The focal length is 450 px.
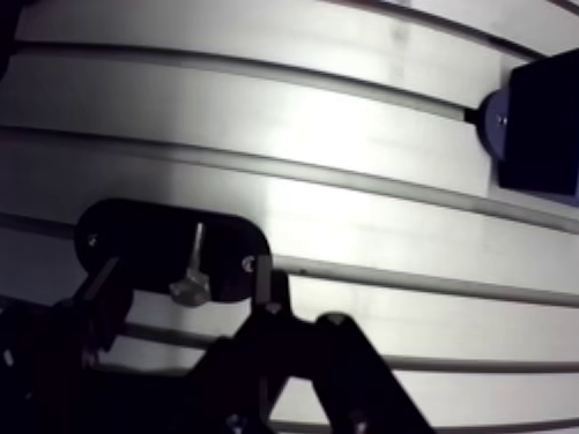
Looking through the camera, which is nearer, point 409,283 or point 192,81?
point 192,81

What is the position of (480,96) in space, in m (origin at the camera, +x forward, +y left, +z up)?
(0.234, -0.111, 0.070)

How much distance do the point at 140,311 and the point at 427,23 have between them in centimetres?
23.2

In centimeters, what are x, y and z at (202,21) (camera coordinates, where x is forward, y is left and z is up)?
(21.5, 4.5, 10.4)

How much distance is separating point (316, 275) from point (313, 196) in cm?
4.4

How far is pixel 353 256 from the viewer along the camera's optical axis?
0.776 feet

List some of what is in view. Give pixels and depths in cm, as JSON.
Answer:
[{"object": "block", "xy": [568, 128], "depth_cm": 18.0}]

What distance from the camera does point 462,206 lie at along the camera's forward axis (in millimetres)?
248

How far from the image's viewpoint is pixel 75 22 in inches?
8.14

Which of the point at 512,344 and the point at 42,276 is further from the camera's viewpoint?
the point at 512,344

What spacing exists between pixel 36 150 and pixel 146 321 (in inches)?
4.47

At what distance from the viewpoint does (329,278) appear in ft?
0.790

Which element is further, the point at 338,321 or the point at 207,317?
the point at 207,317

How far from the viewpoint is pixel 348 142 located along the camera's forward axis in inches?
9.05

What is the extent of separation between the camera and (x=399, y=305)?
0.798 ft

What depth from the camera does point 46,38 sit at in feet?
0.675

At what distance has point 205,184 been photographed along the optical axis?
8.87 inches

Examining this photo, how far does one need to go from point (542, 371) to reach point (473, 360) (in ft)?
0.212
